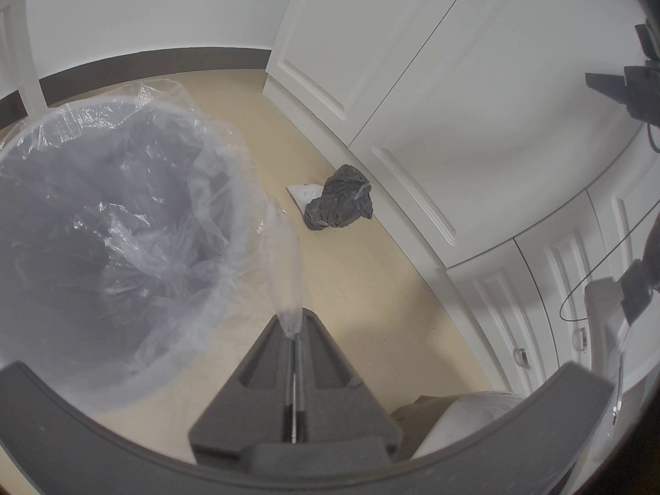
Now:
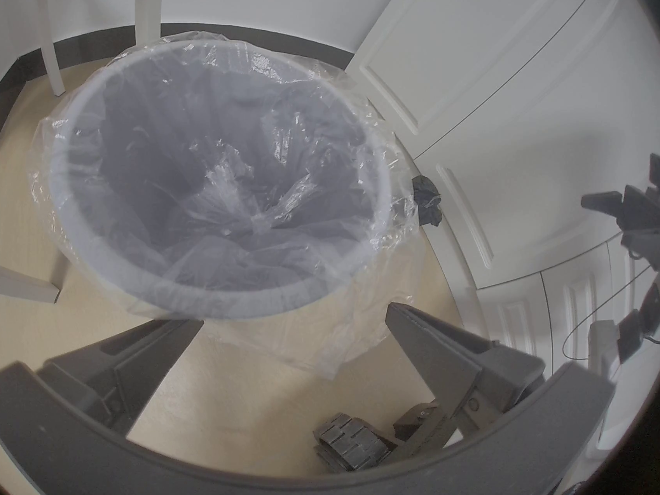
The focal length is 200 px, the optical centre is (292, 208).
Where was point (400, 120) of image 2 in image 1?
[326, 109]
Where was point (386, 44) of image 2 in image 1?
[298, 34]
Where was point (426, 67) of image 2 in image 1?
[341, 46]
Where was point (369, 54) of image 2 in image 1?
[284, 48]
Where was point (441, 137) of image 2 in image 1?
[370, 117]
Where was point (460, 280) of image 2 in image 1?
[427, 262]
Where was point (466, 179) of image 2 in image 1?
[406, 156]
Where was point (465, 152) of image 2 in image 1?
[398, 127]
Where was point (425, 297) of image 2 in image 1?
[389, 289]
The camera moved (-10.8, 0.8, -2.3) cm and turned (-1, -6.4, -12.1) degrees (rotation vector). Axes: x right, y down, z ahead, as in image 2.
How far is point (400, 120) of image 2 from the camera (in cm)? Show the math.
Match in image 1: (326, 109)
Lens distortion: too large to triangulate
Depth ≈ 49.8 cm
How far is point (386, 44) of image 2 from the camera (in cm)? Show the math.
Match in image 1: (298, 34)
Lens distortion: too large to triangulate
Depth ≈ 45.1 cm
